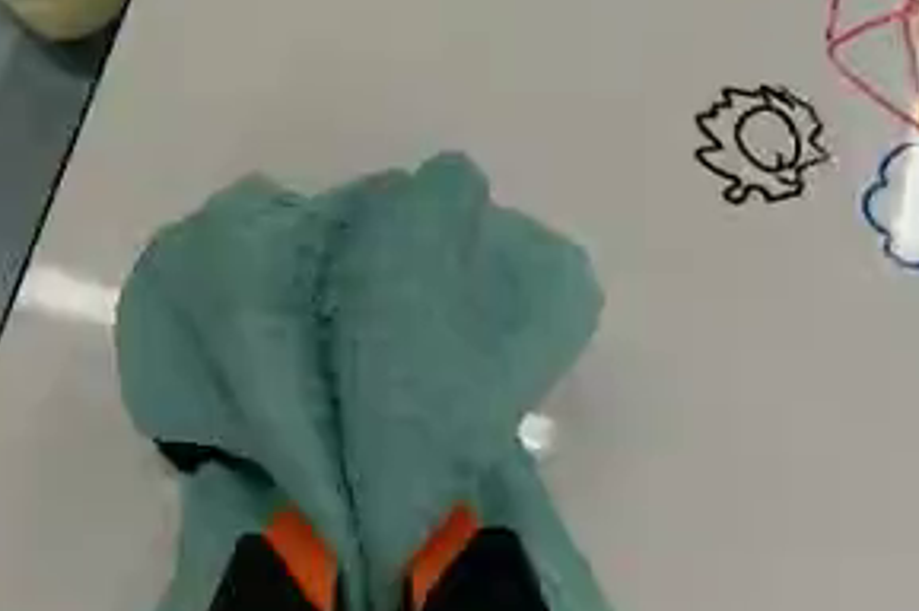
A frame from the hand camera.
- To get the drawing out of the picture by the shortest sideways route, do I slide it right or left?
1: left
2: right
- 2: right
- With columns numbered from the right edge, is the column shift that would bring the drawing to the centre positive or negative?
1: positive
2: negative
- 1: positive
